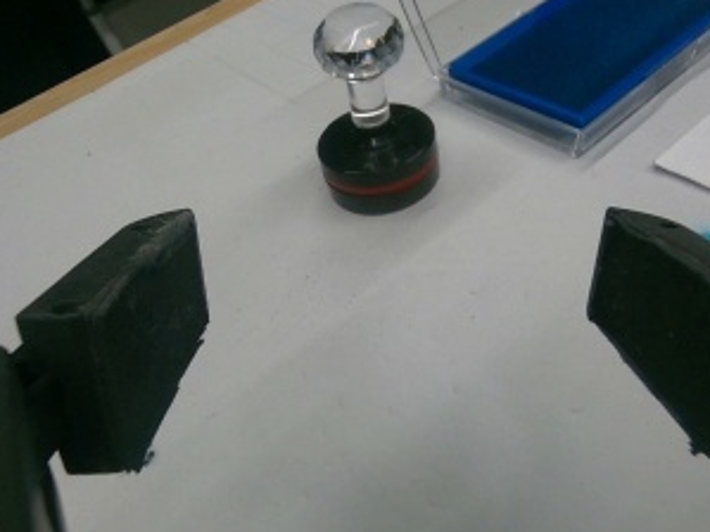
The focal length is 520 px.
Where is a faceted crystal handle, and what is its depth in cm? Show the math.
Pixel: (359, 34)
Endpoints: (321, 65), (392, 65)
Size in the image = 392 - 321 = 71 px
Actual size ≈ 2.6 cm
Depth = focal length * actual size / size in the image = 520 * 2.6 / 71 = 19.0 cm
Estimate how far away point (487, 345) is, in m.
0.175
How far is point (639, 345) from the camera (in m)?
0.091
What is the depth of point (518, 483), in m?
0.145
